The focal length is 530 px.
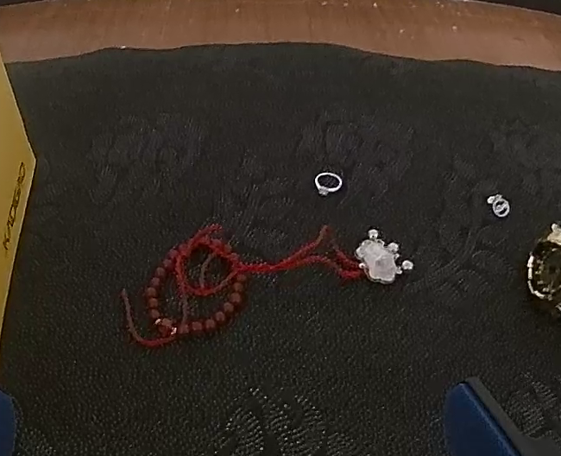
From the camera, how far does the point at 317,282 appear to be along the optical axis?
320mm

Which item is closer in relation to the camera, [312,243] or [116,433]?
[116,433]

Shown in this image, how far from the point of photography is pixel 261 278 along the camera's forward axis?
0.320 meters

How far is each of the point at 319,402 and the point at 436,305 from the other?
0.321 feet

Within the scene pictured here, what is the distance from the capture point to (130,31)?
4.373ft

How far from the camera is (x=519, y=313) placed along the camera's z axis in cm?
31.4

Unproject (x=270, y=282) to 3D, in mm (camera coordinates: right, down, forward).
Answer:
(-6, 33, 318)

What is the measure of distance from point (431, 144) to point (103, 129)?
262mm

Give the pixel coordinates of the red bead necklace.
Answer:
(202, 271)

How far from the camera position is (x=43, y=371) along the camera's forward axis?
0.268 meters

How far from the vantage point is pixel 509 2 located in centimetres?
157.3

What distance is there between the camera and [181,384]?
0.892ft

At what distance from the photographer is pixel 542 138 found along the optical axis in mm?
430

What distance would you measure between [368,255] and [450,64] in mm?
275

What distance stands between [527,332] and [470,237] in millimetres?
79

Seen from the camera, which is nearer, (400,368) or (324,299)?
(400,368)

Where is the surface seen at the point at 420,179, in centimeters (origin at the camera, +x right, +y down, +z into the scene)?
(10.5, -3.6, 38.3)
